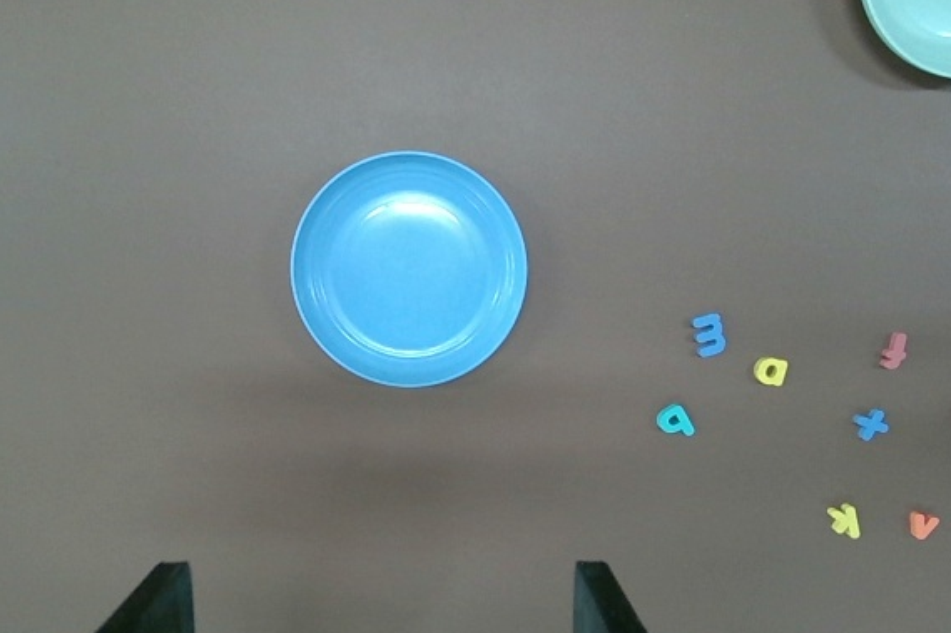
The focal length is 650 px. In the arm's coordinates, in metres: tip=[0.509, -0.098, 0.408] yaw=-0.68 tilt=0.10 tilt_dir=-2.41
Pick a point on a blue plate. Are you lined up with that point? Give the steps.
Blue plate: pixel (410, 271)
Going straight down, the gripper lands at: (422, 313)
Gap right in the image ≈ -0.010 m
Gap up in the image ≈ 0.037 m
Image right, in the arm's axes = (cos(yaw), sin(yaw)) = (cos(-0.68), sin(-0.68)) = (0.778, -0.629)
Image up, in the arm's axes = (-sin(yaw), cos(yaw)) = (0.629, 0.778)
Move = gap right · image right + gap up · image up = -0.010 · (0.778, -0.629) + 0.037 · (0.629, 0.778) = (0.015, 0.035) m
Target = tip + move = (0.509, -0.098) + (0.015, 0.035) = (0.524, -0.063) m
Distance to move = √(0.015² + 0.035²) = 0.038 m
Lined up (within 0.02 m)? 0.038 ≥ 0.02, so no
